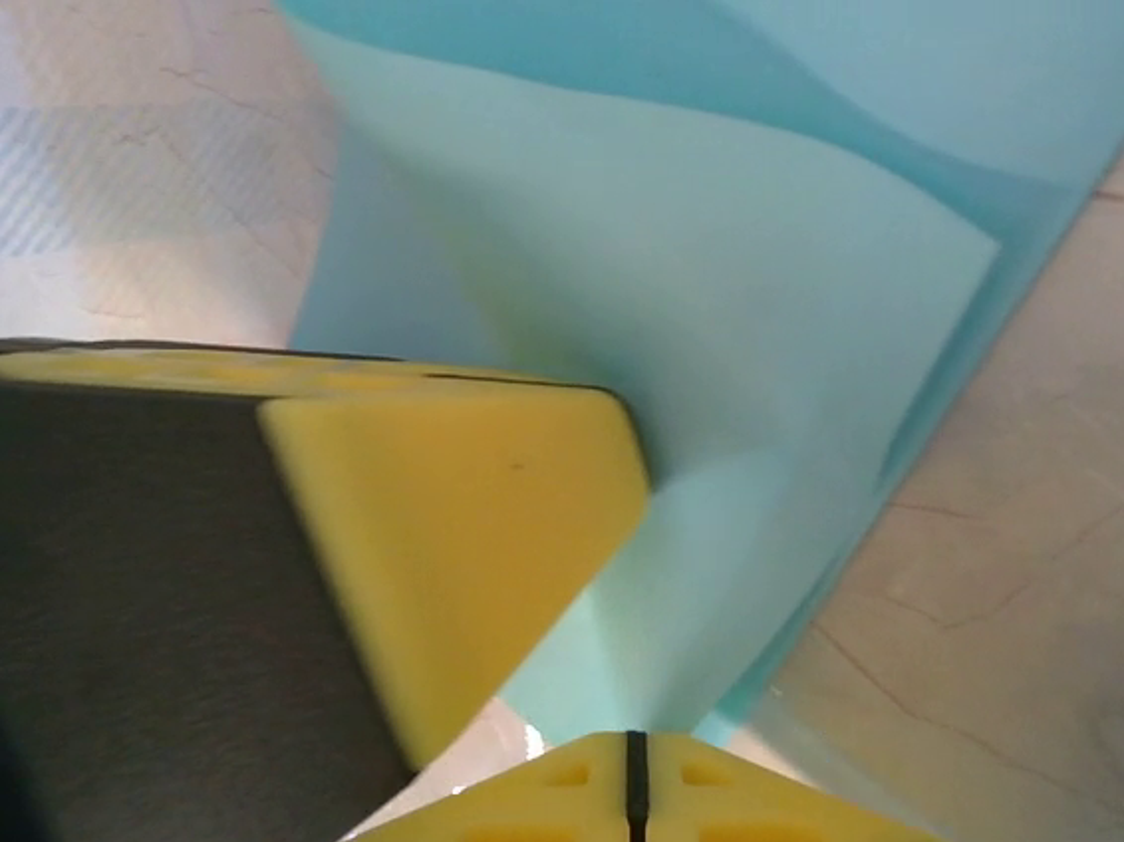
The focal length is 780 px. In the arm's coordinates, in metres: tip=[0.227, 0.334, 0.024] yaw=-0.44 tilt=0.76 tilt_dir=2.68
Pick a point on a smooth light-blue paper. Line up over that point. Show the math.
Smooth light-blue paper: pixel (757, 217)
Going straight down, the gripper lands at: (716, 710)
Error right in the image ~ 0.004 m
Error up in the image ~ 0.062 m
Image right, in the arm's axes = (cos(yaw), sin(yaw)) = (cos(-0.44), sin(-0.44)) = (0.905, -0.426)
Image up, in the arm's axes = (-sin(yaw), cos(yaw)) = (0.426, 0.905)
Move = error right * image right + error up * image up = 0.004 * (0.905, -0.426) + 0.062 * (0.426, 0.905) = (0.030, 0.054) m
Target = tip + move = (0.227, 0.334) + (0.030, 0.054) = (0.257, 0.388) m
Distance to move = sqrt(0.030**2 + 0.054**2) = 0.062 m
Lined up before the move (within 0.02 m)? 0.062 >= 0.02, so no
